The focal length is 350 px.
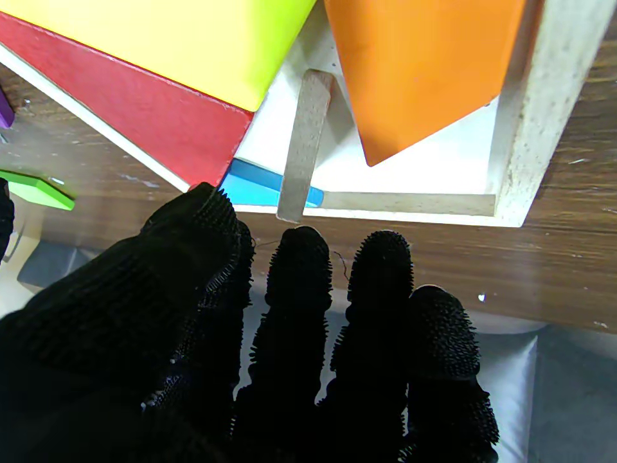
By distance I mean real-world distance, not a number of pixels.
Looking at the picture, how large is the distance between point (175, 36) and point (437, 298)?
0.325ft

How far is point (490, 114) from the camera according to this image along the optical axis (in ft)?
0.352

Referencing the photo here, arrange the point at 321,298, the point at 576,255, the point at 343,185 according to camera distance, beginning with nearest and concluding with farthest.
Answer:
the point at 321,298 < the point at 343,185 < the point at 576,255

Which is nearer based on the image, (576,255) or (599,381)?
(576,255)

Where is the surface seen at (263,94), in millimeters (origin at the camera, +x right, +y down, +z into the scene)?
(-14, -41, 106)

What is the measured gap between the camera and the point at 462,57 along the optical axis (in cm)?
8.2

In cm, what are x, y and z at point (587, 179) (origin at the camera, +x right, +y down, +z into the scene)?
(9.5, -1.8, 13.3)

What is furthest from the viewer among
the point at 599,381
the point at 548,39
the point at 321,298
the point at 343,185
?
the point at 599,381

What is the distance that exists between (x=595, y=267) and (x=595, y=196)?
0.289ft

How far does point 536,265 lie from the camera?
0.224 metres

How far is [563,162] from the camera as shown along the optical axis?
0.127m

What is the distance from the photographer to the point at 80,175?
25.0 centimetres

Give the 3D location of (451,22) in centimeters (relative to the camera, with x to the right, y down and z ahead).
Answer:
(2.8, -4.1, 7.5)

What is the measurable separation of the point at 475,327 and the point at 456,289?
0.374ft

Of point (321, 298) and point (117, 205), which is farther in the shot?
point (117, 205)

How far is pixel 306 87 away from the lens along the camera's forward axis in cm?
10.7

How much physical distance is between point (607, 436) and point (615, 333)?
9.5cm

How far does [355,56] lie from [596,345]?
1.359 feet

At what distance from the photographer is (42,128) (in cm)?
18.4

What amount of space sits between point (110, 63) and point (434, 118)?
0.314 feet

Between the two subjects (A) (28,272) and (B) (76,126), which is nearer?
(B) (76,126)

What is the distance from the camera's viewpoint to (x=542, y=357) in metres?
0.379

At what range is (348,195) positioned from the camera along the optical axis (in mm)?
170
